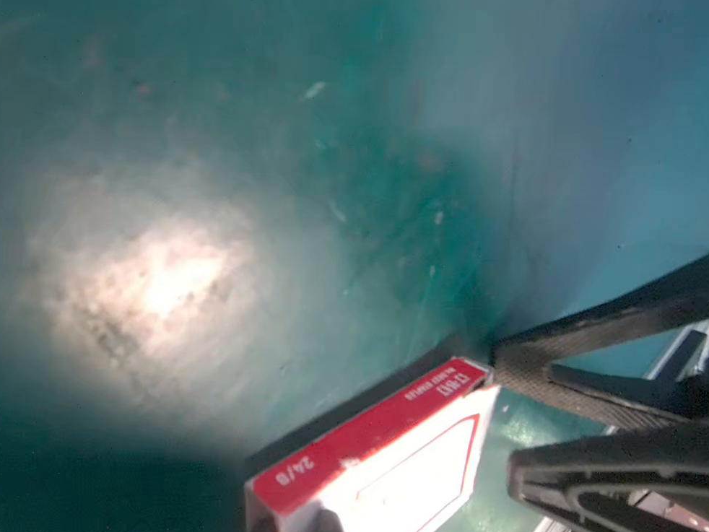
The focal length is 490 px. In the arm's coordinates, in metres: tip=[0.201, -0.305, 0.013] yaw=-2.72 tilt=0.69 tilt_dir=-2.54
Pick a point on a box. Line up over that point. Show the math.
Box: at (386, 469)
Going straight down, the gripper lands at: (275, 498)
Gap right in the picture ≈ 0.021 m
Gap up in the picture ≈ 0.003 m
Picture right, in the arm's axes = (cos(yaw), sin(yaw)) = (cos(-2.72), sin(-2.72)) = (-0.912, -0.409)
Picture up, in the arm's axes = (-sin(yaw), cos(yaw)) = (0.409, -0.912)
Move = gap right × picture right + gap up × picture up = 0.021 × (-0.912, -0.409) + 0.003 × (0.409, -0.912) = (-0.018, -0.011) m
Goal = tip + move = (0.201, -0.305) + (-0.018, -0.011) = (0.183, -0.316) m
Length of the move = √((-0.018)² + (-0.011)²) = 0.021 m
Lined up before the move (within 0.02 m)? 0.021 ≥ 0.02, so no
